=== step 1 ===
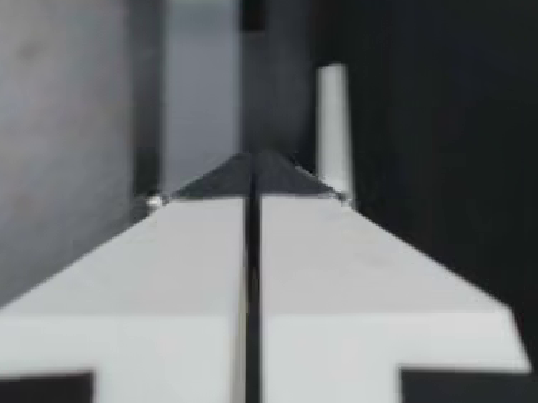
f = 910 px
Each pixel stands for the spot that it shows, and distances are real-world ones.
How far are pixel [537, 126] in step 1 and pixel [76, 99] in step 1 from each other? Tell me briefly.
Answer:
Close to 0.146 m.
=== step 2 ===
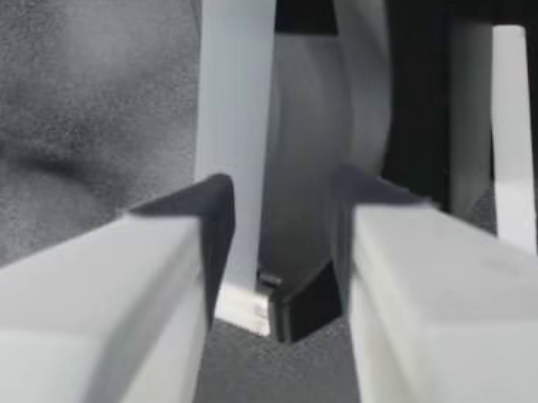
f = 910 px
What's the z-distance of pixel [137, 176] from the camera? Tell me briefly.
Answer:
Estimated at 0.301 m.
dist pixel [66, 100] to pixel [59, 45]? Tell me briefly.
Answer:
Somewhere around 0.019 m.
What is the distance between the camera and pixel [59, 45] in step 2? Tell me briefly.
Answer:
Depth: 0.306 m.
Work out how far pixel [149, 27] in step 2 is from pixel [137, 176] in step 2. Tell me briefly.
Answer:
Just about 0.054 m.
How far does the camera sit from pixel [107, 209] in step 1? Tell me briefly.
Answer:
About 0.297 m.
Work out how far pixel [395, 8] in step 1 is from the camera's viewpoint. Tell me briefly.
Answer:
Depth: 0.280 m.
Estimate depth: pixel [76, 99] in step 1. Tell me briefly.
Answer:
Around 0.298 m.
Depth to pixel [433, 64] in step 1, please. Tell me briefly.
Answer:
About 0.279 m.
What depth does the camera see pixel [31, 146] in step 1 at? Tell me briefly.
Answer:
Roughly 0.301 m from the viewpoint.
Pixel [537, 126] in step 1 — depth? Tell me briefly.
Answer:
Its depth is about 0.275 m.
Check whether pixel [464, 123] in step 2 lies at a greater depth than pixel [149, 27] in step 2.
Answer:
No.
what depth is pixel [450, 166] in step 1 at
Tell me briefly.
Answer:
It's about 0.279 m away.
